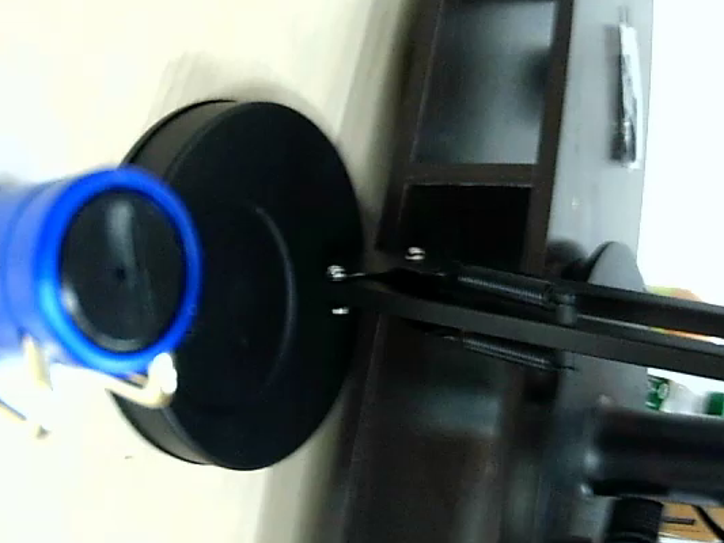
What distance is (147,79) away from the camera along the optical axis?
0.727ft

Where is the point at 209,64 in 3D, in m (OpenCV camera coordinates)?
(-0.047, -0.064, 0.239)

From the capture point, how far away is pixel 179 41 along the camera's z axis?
0.755 feet

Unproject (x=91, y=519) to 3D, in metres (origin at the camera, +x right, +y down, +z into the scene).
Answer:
(-0.080, 0.072, 0.215)

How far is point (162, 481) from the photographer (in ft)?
0.778

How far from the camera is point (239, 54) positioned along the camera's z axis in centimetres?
24.9

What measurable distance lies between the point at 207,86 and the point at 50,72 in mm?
56

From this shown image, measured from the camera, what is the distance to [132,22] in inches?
8.51

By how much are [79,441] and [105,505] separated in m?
0.025

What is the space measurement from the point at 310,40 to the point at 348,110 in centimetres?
3.1

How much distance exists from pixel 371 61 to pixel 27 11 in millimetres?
147

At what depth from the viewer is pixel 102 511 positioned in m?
0.219

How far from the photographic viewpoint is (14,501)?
190 mm

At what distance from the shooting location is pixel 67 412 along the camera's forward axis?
0.205 meters
